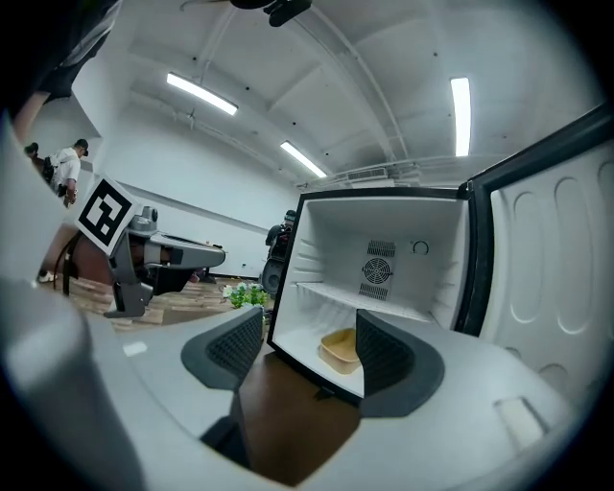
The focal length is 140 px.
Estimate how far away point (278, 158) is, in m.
3.33
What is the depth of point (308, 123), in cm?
233.4
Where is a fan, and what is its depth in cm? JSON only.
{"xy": [376, 269], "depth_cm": 43.3}
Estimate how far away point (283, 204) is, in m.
4.08
